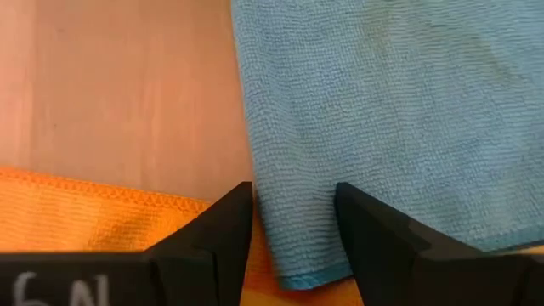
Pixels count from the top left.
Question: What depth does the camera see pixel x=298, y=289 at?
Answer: That's 9.8 cm.

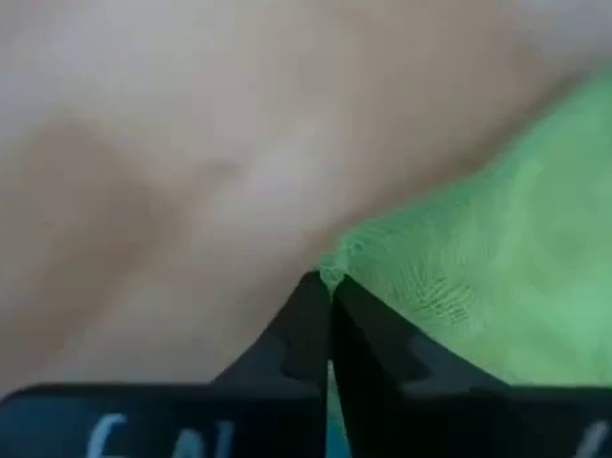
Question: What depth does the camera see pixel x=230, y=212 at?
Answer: That's 9.9 cm.

